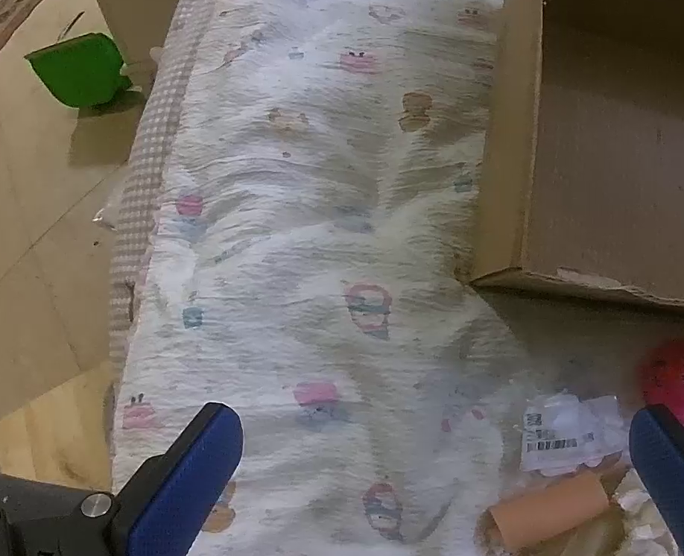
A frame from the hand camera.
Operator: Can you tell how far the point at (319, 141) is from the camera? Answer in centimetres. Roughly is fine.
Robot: 26
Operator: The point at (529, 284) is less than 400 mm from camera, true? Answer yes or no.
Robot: yes
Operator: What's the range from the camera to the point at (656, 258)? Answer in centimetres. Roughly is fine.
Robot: 22
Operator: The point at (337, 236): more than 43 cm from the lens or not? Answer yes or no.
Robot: no
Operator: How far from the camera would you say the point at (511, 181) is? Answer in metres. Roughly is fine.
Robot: 0.16
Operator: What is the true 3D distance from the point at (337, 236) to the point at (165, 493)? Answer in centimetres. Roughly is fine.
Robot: 17
